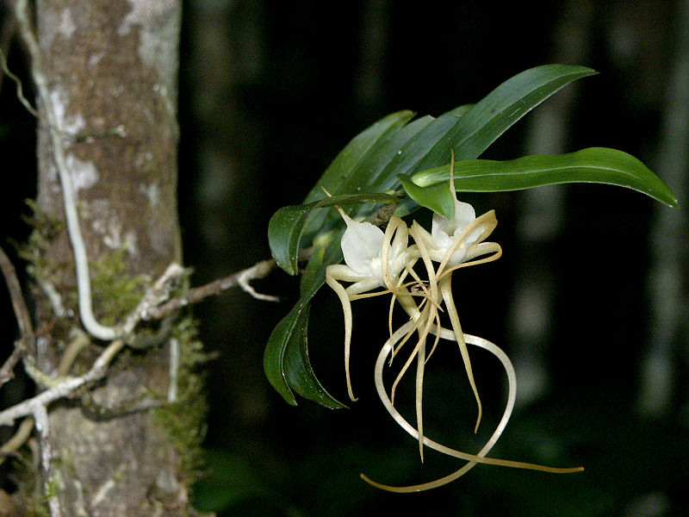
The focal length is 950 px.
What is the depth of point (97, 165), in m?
0.353
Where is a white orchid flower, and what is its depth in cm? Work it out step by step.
Position in the image: (455, 257)
Endpoints: (452, 153), (475, 430)
Size in the image = √((475 − 452)² + (430 − 153)²) = 278 px
Physical size ≈ 7.7 cm
Depth = focal length × physical size / size in the image = 950 × 7.7 / 278 = 26.3 cm
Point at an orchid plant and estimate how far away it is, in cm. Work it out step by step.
Position in the image: (450, 244)
Endpoints: (294, 402), (556, 65)
Size in the image = √((556 − 294)² + (402 − 65)²) = 427 px
Physical size ≈ 12.2 cm
Depth = focal length × physical size / size in the image = 950 × 12.2 / 427 = 27.1 cm
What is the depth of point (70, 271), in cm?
35.6
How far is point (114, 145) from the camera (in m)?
0.354
